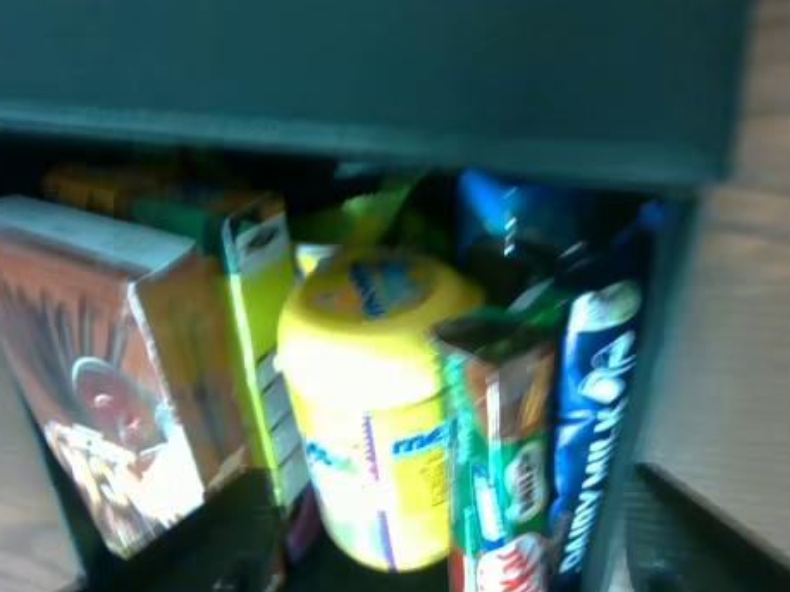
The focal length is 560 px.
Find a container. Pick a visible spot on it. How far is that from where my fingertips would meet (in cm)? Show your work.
Where the fingertips would meet: at (437, 508), depth ≈ 9.5 cm
Container: at (365, 307), depth ≈ 14.6 cm
Ahead = object depth - fingertip depth = 14.6 - 9.5 = 5.1 cm
Right of the fingertips ≈ -1.9 cm
Down from the fingertips ≈ -3.4 cm
Straight-line distance = √(ahead² + right² + down²) = √(5.1² + (-1.9)² + (-3.4)²) = 6.4 cm
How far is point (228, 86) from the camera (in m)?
0.123
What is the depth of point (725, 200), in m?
0.179
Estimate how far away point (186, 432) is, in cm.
15.4
